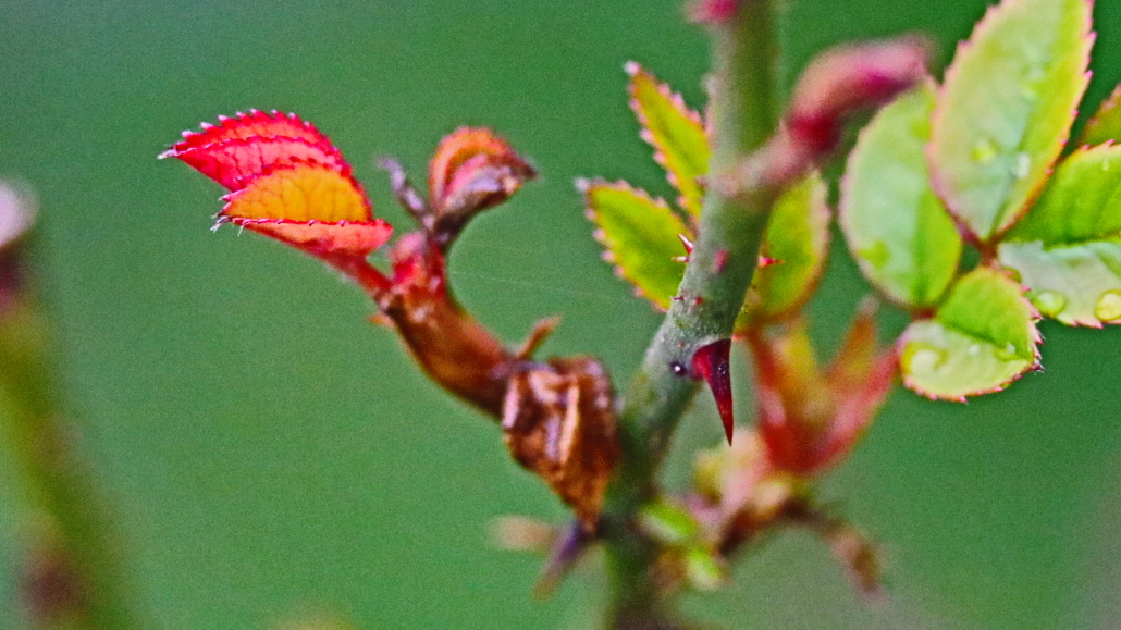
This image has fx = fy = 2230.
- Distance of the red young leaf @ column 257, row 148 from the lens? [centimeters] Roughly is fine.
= 13
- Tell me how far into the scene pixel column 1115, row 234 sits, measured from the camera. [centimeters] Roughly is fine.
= 13
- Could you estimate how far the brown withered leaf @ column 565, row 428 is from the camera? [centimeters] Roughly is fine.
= 13
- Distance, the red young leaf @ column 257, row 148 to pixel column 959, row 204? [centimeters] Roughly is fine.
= 4
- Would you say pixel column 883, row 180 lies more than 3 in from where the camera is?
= Yes.
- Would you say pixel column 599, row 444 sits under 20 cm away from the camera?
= Yes.
